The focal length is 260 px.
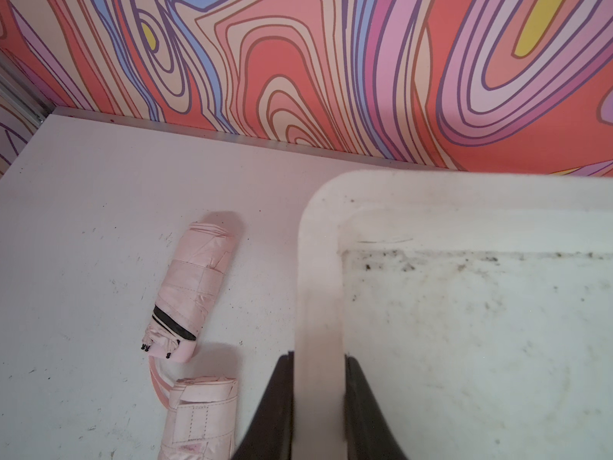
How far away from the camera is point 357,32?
31.2 cm

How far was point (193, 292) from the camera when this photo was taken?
12.23 inches

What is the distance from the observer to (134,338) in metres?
0.326

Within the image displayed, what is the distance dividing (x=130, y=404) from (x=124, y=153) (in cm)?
34.5

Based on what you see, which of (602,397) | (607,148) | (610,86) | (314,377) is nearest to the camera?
(314,377)

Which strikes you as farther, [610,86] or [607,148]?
[607,148]

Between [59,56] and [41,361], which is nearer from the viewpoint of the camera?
[41,361]

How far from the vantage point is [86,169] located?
0.420 metres

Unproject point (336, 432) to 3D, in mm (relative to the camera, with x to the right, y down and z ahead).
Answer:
(9, 54, 74)

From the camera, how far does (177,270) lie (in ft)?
1.052

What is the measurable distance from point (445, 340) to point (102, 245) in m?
0.435

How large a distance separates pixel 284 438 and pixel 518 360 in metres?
0.109

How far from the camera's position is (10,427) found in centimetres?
28.9

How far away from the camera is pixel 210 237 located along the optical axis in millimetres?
332

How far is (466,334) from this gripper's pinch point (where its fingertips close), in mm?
68

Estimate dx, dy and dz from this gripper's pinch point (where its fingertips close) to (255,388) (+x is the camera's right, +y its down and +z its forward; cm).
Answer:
(-6.3, 12.6, 21.2)

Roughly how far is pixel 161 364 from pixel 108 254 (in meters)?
0.164

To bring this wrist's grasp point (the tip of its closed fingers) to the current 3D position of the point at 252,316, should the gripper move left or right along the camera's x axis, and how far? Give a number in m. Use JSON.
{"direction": "left", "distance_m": 0.073}

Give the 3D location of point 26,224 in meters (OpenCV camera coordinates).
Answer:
(-0.397, -0.007, 0.380)

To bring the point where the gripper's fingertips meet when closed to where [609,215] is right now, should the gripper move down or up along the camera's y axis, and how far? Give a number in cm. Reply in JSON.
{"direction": "up", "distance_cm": 5.5}

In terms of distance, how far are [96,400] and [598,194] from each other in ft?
1.486

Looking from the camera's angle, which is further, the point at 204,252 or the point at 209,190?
the point at 209,190

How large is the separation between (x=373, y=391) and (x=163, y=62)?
47.2 cm

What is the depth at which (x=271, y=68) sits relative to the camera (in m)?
0.368

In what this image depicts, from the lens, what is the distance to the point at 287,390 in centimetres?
7.8

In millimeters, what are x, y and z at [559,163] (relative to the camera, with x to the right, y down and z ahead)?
(431, -107, 420)

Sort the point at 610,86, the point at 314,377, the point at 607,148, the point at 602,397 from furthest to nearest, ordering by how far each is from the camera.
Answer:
1. the point at 607,148
2. the point at 610,86
3. the point at 602,397
4. the point at 314,377
